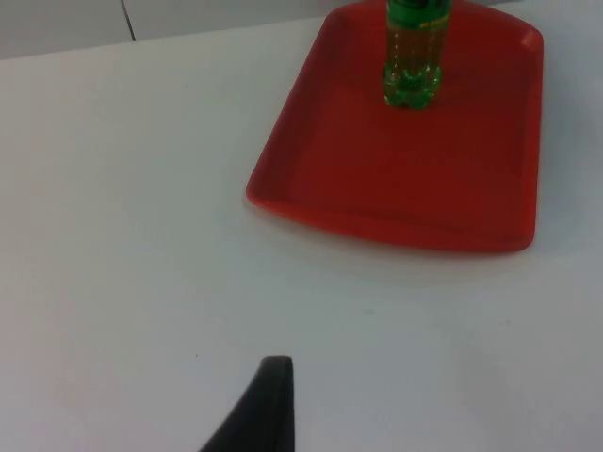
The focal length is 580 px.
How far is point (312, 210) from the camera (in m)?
0.49
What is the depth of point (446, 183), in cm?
53.9
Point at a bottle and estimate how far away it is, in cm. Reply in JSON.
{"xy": [417, 23], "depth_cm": 52.8}
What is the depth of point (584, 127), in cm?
58.8
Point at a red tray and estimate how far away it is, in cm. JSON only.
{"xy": [440, 178], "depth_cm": 54.3}
